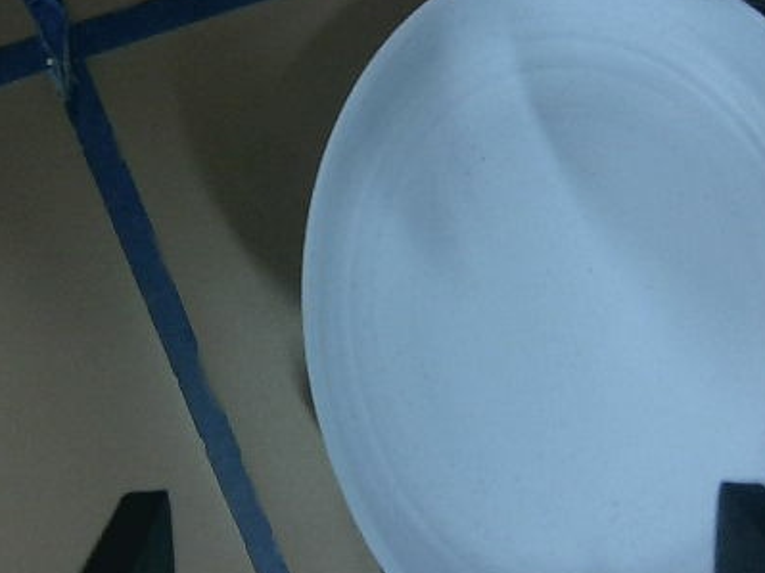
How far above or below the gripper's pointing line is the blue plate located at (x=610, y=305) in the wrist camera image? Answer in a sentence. In the end effector frame, the vertical misalignment between the approach axis and the blue plate located at (x=610, y=305) is 1.0 centimetres up.
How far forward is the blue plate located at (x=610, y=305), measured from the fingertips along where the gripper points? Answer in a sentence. Ignoring sideways offset, the blue plate located at (x=610, y=305) is ahead of the fingertips along the approach axis by 11.2 centimetres.
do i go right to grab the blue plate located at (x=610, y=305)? yes
